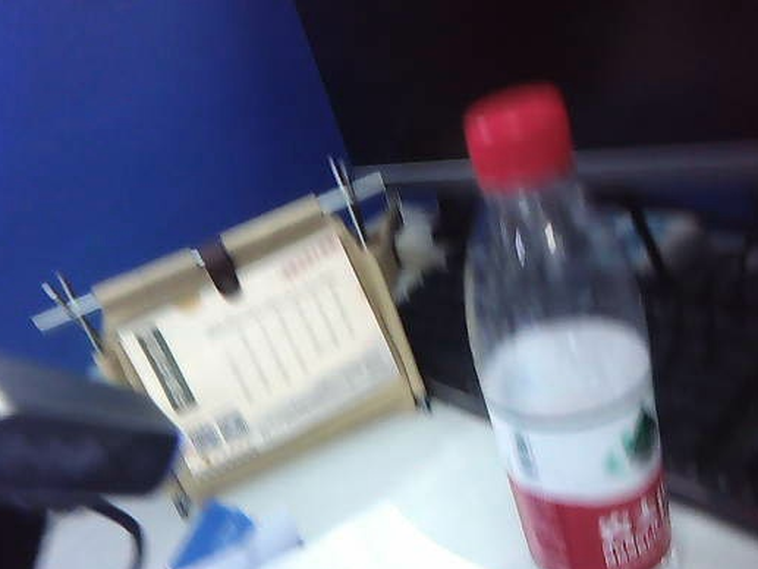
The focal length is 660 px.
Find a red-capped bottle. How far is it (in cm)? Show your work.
Location: (557, 329)
Edge pixels: (479, 375), (647, 348)
Size in the image = √((647 - 479)² + (375 - 348)²) = 170 px
Real size ≈ 5.9 cm
Depth = focal length · real size / size in the image = 660 · 5.9 / 170 = 22.9 cm
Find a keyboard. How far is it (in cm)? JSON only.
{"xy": [742, 351], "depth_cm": 34.9}
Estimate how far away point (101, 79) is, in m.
0.586
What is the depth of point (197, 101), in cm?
63.2
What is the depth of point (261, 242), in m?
0.446
